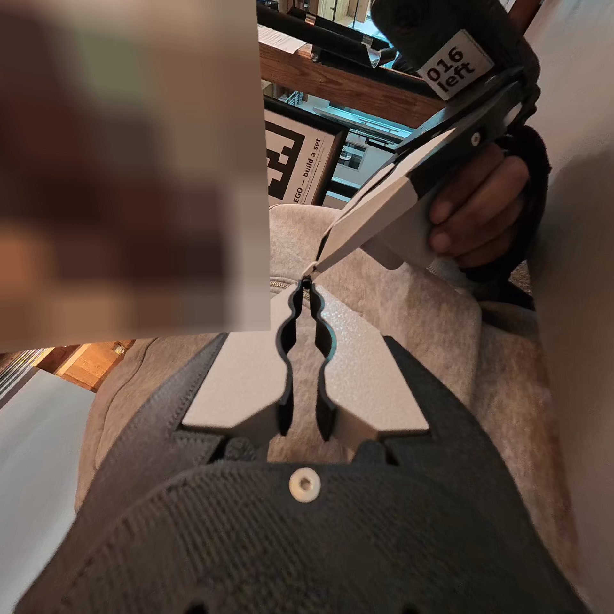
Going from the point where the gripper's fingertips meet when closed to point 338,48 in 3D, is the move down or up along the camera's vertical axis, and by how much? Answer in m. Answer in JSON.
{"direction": "up", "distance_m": 0.471}

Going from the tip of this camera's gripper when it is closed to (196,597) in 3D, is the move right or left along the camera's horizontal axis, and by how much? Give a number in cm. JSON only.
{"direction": "left", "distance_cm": 1.6}

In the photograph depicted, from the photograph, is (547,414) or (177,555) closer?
(177,555)

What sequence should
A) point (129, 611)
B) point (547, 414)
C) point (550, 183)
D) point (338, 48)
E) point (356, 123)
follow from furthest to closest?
point (356, 123) → point (338, 48) → point (550, 183) → point (547, 414) → point (129, 611)

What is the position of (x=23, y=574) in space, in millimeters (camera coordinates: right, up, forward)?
(-1994, -1877, 1810)

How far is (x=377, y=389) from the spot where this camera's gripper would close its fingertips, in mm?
90

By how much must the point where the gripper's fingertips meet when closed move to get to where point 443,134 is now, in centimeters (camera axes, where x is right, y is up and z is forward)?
(7.6, 8.2, -0.9)

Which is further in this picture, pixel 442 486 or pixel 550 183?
pixel 550 183

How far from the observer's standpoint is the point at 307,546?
4.2 cm

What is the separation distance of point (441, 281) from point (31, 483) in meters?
3.378

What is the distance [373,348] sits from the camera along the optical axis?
88mm

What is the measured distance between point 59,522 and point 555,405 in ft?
10.505

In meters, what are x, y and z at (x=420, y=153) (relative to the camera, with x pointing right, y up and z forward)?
(0.064, 0.086, 0.145)

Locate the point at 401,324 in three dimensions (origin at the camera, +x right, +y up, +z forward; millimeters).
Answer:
(73, -13, 198)

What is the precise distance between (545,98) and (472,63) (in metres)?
0.172

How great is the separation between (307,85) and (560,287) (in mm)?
1850

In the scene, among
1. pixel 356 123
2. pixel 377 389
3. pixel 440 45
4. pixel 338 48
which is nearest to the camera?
pixel 377 389

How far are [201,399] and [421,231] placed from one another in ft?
0.488

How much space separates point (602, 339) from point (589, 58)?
250 millimetres

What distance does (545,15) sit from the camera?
0.329 meters

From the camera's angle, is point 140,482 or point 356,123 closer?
point 140,482

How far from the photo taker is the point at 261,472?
52mm

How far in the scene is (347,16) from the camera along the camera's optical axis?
4430 mm

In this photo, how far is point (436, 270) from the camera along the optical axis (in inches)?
9.17

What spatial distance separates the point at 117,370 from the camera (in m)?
0.259

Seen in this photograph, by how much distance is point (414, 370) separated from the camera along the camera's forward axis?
80 mm

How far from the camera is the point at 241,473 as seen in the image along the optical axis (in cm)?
5.2
